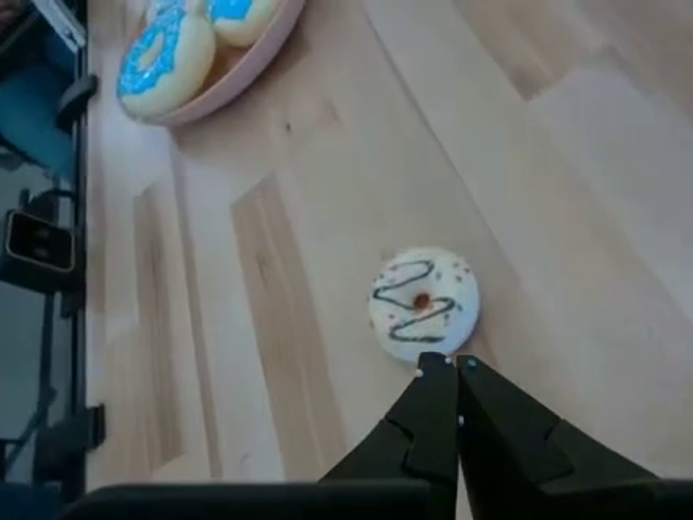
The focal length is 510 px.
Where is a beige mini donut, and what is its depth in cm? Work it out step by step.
Position in the image: (423, 297)
Endpoints: (369, 316), (477, 288)
Size in pixels = √((477 - 369)² + (316 - 288)²) = 112 px
Real size ≈ 4.7 cm
Distance = focal length · real size / size in pixels = 510 · 4.7 / 112 = 21.4 cm
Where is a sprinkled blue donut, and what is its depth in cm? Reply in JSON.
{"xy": [140, 77], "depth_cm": 34.5}
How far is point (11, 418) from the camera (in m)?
1.79
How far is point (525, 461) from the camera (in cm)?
6.3
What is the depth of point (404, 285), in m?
0.21
